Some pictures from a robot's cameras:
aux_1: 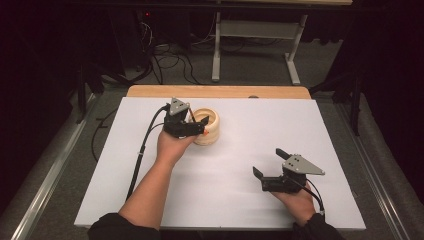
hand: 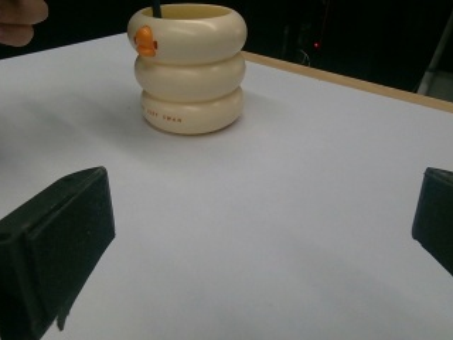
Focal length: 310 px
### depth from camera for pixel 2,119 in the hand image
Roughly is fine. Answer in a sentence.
I'd estimate 313 mm.

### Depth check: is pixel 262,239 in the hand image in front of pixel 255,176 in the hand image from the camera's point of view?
Yes.

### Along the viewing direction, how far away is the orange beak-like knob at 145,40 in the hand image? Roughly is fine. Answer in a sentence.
Its depth is about 236 mm.

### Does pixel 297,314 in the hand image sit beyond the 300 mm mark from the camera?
No.

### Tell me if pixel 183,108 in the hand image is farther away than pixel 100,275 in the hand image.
Yes.

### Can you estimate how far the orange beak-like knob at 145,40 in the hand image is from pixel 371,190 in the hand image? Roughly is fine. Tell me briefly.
Close to 206 mm.

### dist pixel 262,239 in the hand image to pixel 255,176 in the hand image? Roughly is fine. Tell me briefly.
Somewhere around 63 mm.

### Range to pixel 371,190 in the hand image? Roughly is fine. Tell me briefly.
227 mm from the camera.

